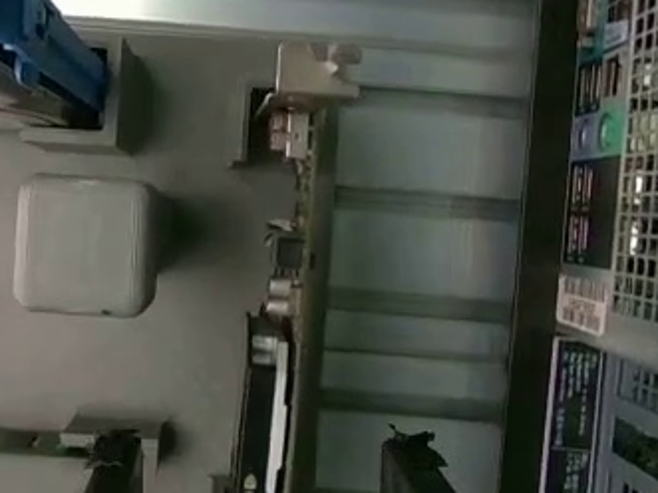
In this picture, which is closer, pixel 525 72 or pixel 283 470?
pixel 283 470

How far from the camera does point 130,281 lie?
0.16 metres

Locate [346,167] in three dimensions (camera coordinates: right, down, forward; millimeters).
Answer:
(6, -31, 308)

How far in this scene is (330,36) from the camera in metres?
0.30

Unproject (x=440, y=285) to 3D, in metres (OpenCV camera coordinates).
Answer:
(0.042, 0.015, 0.314)

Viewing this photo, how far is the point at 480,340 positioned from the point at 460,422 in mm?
33

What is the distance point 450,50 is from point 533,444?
15.2cm

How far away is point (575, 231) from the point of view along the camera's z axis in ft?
0.96

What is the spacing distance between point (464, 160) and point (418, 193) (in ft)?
0.07

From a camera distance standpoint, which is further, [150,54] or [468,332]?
[468,332]

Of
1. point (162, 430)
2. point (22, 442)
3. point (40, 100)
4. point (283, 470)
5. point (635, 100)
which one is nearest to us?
point (40, 100)

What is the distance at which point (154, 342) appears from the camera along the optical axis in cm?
29.8

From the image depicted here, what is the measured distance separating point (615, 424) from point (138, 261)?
8.03 inches

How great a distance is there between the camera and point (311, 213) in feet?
0.74

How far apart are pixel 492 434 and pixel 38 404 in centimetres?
17.7

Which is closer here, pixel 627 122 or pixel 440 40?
pixel 627 122

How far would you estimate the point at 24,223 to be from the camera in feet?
0.51

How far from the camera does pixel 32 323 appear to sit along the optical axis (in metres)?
0.29

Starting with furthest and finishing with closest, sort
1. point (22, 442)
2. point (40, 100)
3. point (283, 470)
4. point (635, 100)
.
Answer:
1. point (22, 442)
2. point (635, 100)
3. point (283, 470)
4. point (40, 100)

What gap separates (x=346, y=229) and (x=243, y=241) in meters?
0.04

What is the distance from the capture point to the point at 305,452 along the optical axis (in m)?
0.31

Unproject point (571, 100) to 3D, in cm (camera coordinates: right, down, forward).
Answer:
(8.7, -5.3, 29.8)

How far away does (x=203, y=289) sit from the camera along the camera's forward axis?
0.30m
